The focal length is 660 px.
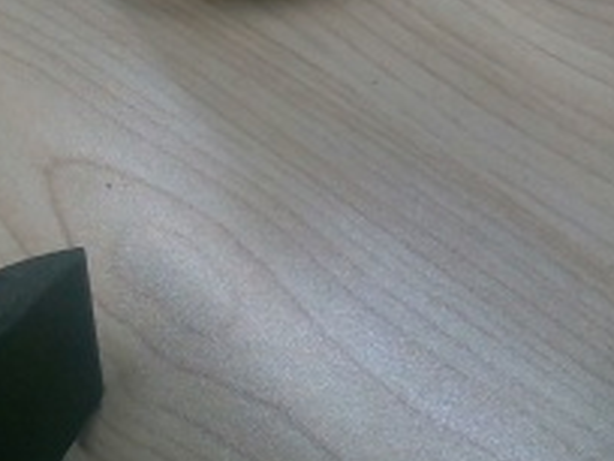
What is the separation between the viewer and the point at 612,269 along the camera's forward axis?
8.9 centimetres

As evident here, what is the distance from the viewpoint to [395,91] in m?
0.105

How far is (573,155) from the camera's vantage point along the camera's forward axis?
0.317ft

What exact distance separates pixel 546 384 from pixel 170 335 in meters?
0.050

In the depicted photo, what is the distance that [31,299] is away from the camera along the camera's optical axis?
2.61 inches

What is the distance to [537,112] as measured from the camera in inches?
3.96

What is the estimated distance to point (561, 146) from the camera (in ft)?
0.320

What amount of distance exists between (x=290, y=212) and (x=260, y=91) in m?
0.023

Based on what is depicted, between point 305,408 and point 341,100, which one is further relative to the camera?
point 341,100

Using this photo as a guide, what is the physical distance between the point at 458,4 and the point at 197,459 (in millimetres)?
84

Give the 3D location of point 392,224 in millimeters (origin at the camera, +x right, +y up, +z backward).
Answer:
(13, 1, -95)

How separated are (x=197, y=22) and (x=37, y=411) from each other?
0.239ft

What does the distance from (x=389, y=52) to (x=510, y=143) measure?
0.084ft

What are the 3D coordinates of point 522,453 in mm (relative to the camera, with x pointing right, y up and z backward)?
(27, -28, -79)

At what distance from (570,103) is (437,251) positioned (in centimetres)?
3.4

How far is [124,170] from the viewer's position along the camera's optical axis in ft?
0.336

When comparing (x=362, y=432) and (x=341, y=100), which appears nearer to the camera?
(x=362, y=432)

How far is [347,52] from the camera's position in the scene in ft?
0.358

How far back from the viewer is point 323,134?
4.03 inches

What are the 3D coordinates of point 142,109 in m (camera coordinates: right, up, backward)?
(-0.026, 0.019, -0.107)
